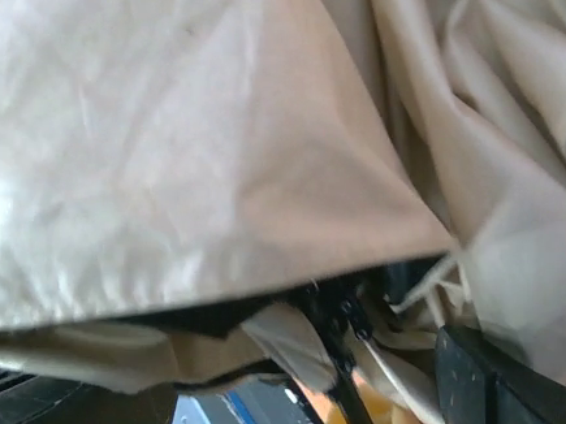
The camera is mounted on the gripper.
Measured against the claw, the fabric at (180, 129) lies left.
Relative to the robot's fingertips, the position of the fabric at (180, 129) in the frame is higher.
